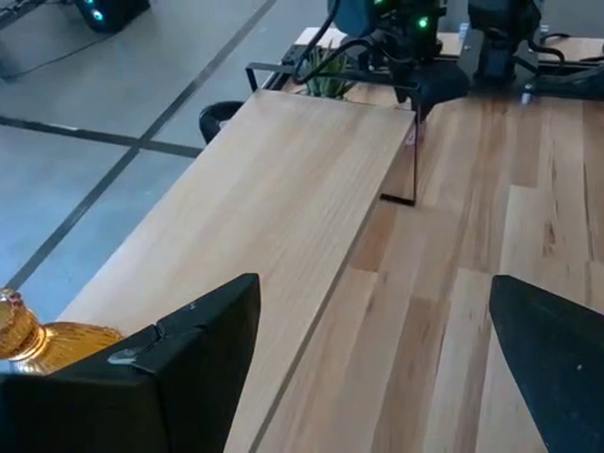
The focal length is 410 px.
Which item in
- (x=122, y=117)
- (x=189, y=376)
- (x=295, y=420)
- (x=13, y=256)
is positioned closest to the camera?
(x=189, y=376)

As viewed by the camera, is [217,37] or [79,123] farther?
[217,37]

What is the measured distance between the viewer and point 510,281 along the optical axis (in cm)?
9.5

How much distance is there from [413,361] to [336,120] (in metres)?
0.263

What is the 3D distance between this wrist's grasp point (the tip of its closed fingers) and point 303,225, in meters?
0.245

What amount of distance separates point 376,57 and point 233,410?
1.481 ft

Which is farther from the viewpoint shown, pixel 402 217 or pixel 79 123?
pixel 79 123

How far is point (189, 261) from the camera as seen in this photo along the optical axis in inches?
13.78

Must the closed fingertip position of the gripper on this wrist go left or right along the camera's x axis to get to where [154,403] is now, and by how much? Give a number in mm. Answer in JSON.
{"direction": "left", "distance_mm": 42}

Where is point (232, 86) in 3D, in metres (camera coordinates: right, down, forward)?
(-0.373, -0.763, 2.262)

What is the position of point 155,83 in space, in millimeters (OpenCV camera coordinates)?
(-828, -813, 2404)

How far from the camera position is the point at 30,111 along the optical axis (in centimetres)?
243.4

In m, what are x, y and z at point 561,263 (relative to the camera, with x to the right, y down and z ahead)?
(0.296, 0.042, 0.436)

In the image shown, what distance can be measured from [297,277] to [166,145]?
1.853 metres

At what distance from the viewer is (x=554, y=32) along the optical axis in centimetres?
71.9

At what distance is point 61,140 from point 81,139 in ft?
0.390

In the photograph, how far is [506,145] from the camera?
1.861 feet

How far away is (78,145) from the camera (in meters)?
2.134

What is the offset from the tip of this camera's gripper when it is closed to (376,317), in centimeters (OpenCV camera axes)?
(6.3, 8.1, 33.6)

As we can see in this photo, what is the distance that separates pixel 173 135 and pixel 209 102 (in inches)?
11.20

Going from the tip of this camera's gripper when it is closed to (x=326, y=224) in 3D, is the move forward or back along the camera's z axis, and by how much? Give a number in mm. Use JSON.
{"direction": "forward", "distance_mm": 240}

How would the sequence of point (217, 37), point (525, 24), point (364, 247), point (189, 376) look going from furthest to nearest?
point (217, 37) → point (525, 24) → point (364, 247) → point (189, 376)

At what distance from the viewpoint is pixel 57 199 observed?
1.896 meters

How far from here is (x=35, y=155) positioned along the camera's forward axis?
7.034ft

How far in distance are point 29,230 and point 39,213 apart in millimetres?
96

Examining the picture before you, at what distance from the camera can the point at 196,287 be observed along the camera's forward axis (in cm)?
33.3

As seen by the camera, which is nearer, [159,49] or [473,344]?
[473,344]
